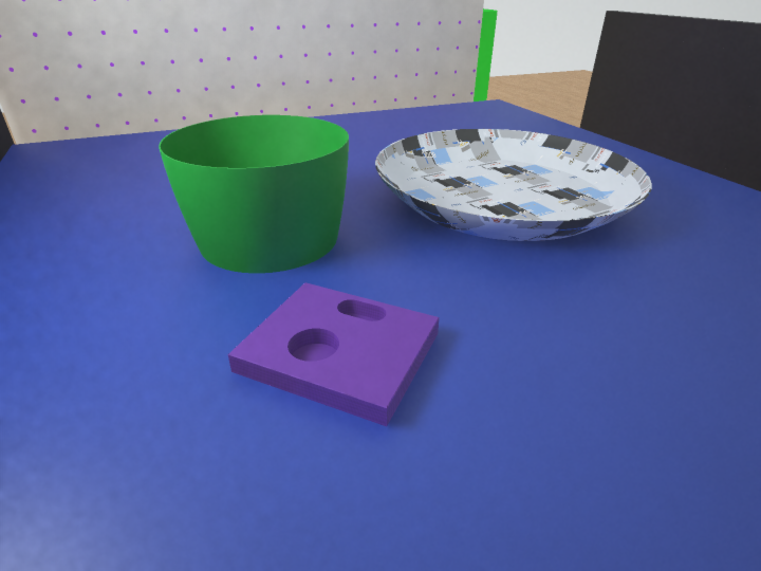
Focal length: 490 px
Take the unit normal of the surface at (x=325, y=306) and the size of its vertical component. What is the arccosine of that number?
0°

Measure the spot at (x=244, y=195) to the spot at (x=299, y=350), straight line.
11.7 cm

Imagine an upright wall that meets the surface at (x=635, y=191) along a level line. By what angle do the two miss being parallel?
41°

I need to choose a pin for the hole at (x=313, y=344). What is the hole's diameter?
3.1 cm

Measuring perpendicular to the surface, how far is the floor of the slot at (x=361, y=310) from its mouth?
1.1 cm

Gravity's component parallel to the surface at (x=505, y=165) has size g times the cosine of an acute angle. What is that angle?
89°

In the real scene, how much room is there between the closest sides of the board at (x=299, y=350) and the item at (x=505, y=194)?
11.9 cm

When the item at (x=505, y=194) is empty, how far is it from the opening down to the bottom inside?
3.0 cm

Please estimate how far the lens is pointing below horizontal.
33°

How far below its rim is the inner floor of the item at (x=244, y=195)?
8.5 cm

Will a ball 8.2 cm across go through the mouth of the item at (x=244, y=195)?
yep

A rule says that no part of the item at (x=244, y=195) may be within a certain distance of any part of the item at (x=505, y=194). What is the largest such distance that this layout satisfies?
4.6 cm

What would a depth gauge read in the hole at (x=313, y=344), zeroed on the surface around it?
1.2 cm

